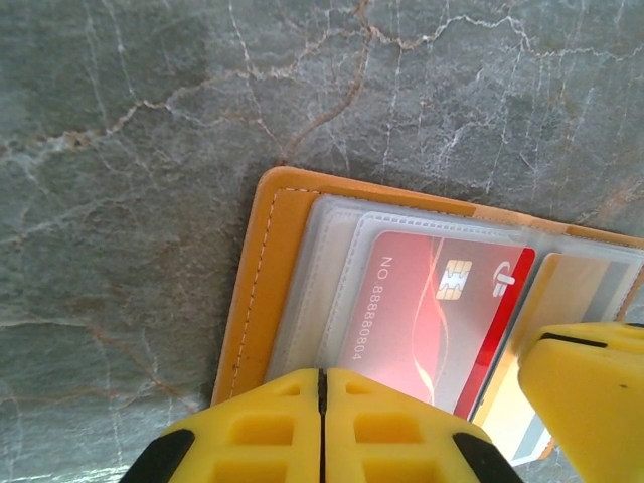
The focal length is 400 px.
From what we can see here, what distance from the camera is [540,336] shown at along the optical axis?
0.118 meters

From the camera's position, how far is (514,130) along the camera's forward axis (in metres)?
0.106

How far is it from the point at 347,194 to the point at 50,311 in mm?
62

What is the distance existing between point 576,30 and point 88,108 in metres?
0.116

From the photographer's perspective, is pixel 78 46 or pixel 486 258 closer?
pixel 78 46

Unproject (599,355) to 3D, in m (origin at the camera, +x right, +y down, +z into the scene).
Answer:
(0.069, 0.028, 0.096)

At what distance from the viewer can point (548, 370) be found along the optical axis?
10.5cm

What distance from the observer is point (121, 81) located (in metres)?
0.065

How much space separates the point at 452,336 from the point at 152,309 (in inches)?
3.02

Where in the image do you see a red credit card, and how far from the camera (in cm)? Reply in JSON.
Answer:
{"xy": [433, 302], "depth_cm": 10.0}

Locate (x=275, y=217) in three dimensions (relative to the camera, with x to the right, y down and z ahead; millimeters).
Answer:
(-8, -5, 78)

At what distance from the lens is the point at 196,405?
3.72 inches

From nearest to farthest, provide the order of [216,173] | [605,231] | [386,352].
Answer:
[216,173]
[386,352]
[605,231]

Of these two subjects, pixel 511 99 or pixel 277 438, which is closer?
pixel 277 438

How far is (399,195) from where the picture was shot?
92mm

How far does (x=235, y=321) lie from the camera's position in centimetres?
8.4

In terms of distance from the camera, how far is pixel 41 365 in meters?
0.076
